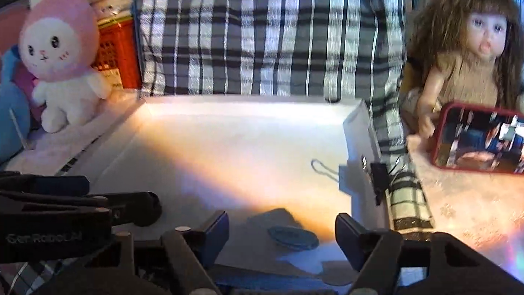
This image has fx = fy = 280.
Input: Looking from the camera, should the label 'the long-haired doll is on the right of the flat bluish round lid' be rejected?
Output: no
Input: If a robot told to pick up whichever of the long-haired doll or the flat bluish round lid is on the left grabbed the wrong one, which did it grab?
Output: the long-haired doll
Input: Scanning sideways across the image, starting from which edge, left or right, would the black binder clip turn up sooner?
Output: right
